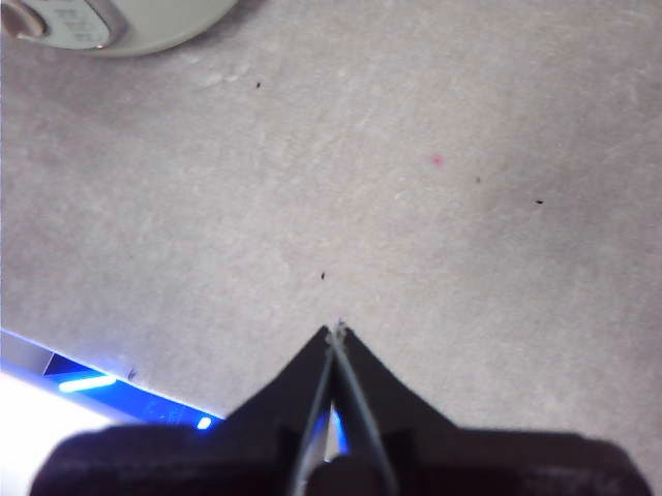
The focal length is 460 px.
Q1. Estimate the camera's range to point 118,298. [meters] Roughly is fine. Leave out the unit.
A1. 0.36

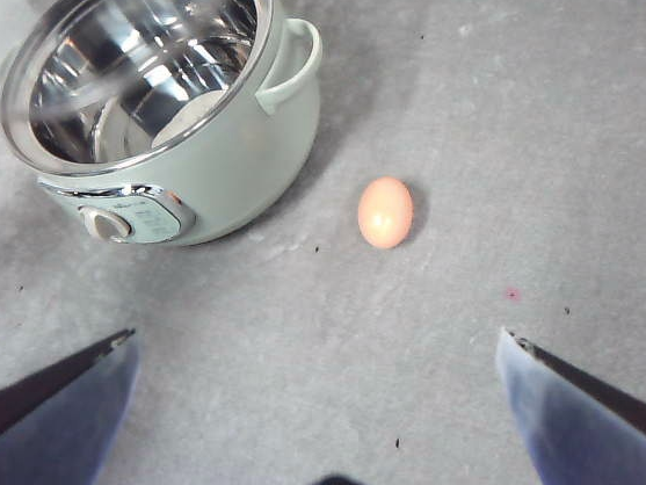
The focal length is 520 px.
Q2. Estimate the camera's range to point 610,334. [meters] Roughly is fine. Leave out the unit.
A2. 0.34

